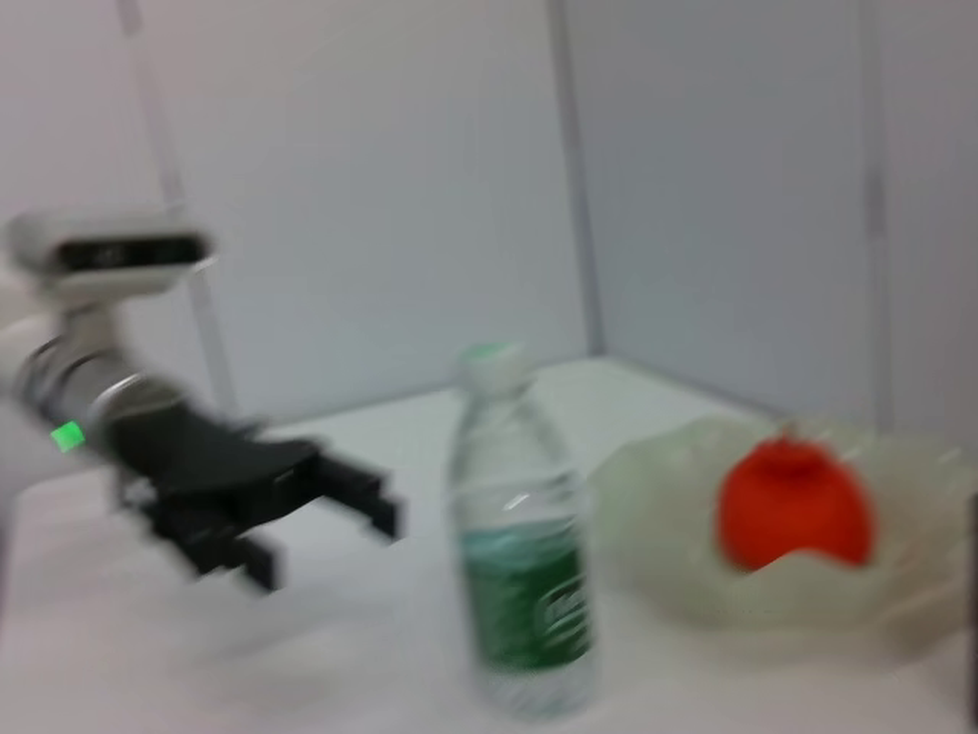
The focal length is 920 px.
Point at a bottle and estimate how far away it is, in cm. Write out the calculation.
Pixel: (520, 537)
Endpoints: (454, 536), (580, 524)
Span in the image = √((580 − 454)² + (536 − 524)²) = 127 px
Actual span ≈ 5.8 cm
Depth = focal length × actual span / span in the image = 920 × 5.8 / 127 = 42.0 cm
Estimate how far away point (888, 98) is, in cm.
61.3
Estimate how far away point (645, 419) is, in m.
0.824
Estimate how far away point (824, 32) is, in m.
0.647
